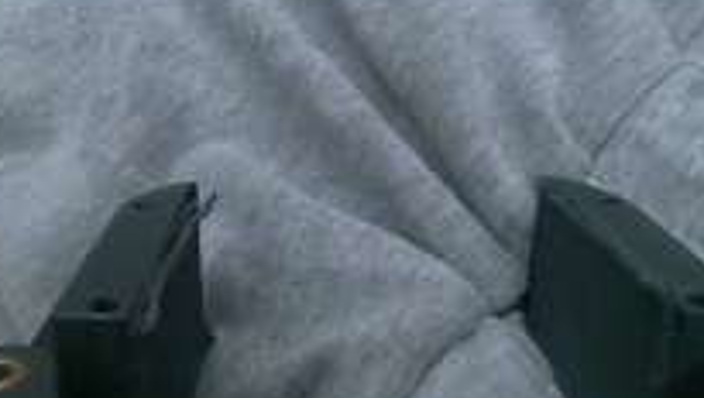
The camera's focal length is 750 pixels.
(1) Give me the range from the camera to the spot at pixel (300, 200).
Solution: About 9.9 centimeters.
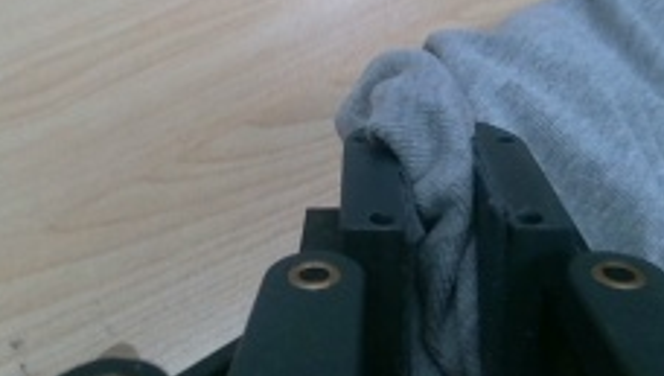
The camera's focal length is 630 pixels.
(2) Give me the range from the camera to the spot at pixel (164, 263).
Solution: About 17.4 centimeters.
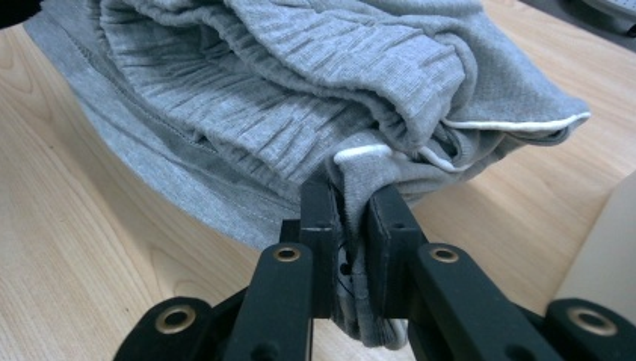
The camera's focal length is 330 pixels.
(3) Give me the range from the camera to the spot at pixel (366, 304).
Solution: About 8.7 centimeters.
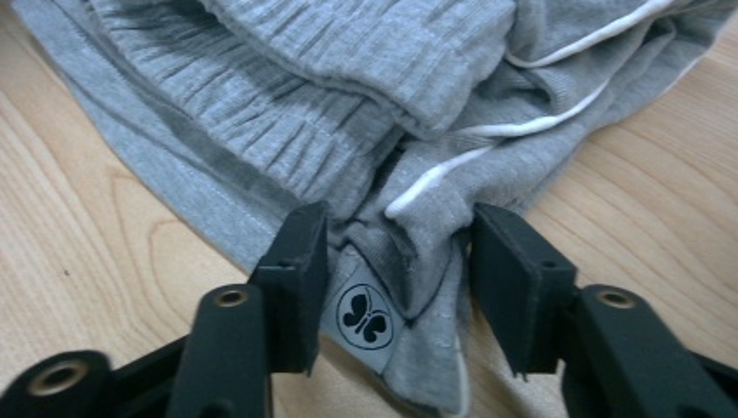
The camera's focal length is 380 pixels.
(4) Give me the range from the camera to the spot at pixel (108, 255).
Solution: About 11.7 centimeters.
